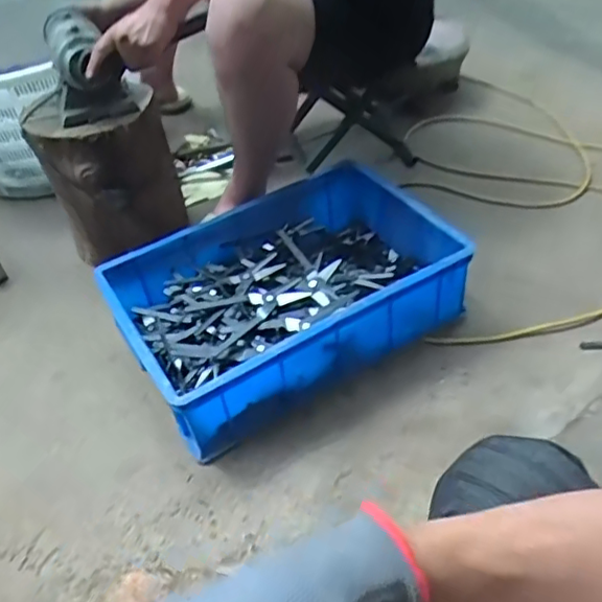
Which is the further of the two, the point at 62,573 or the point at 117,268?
the point at 117,268

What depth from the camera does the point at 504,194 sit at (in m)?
1.245

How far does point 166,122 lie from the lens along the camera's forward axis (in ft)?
5.295

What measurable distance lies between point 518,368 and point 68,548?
0.703 metres

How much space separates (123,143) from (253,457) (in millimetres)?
557

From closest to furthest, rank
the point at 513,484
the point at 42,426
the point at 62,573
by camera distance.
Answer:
the point at 513,484, the point at 62,573, the point at 42,426

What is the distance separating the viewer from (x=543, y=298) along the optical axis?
1166 mm

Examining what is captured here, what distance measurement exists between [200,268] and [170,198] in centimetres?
24.2

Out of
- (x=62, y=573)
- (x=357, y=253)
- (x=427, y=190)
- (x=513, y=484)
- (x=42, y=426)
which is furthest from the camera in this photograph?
(x=427, y=190)

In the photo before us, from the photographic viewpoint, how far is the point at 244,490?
2.890ft

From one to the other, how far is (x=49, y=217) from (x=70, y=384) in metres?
0.588

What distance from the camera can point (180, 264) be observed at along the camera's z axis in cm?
108.2

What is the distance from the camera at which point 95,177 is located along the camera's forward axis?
1078mm

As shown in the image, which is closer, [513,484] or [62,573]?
[513,484]

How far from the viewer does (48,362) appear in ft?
3.527

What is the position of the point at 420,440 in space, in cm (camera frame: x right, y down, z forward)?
(17.0, 19.8, 91.2)

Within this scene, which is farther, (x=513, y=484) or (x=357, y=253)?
(x=357, y=253)

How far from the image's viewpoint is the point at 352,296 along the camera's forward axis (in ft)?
3.296

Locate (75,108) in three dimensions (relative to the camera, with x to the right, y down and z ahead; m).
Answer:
(-0.373, -0.320, 1.062)

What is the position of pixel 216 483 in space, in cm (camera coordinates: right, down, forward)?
(-11.8, 25.5, 89.6)

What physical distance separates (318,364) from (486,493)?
1.941 ft

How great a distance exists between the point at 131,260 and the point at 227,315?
0.661 ft

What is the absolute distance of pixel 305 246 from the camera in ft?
3.625
